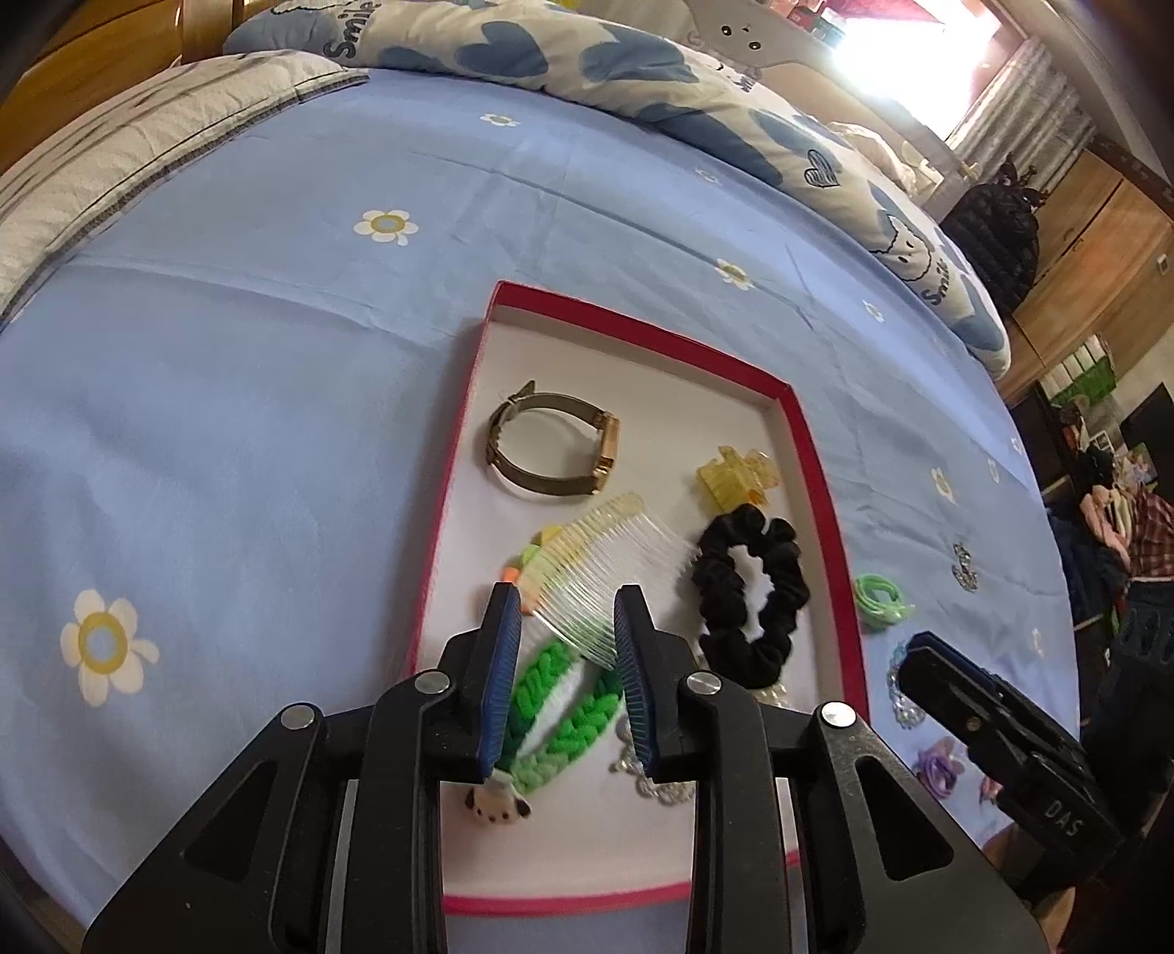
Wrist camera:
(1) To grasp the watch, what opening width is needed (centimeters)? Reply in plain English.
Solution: Somewhere near 6cm.
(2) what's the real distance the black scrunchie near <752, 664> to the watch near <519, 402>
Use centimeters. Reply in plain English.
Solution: Approximately 16cm.
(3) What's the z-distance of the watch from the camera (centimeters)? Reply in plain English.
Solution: Its depth is about 22cm.
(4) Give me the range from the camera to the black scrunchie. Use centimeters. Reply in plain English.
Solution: Looks like 16cm.
